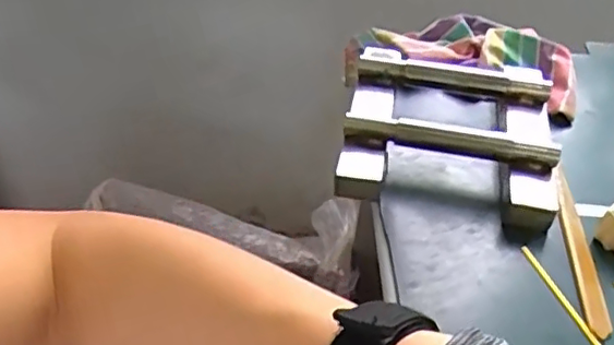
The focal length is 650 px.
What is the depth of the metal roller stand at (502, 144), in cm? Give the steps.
Endpoints: (344, 118), (560, 155)
Physical size ≈ 19.6 cm
Apparent size = √((560 − 344)² + (155 − 118)²) = 219 px
Depth = focal length × physical size / apparent size = 650 × 19.6 / 219 = 58.2 cm
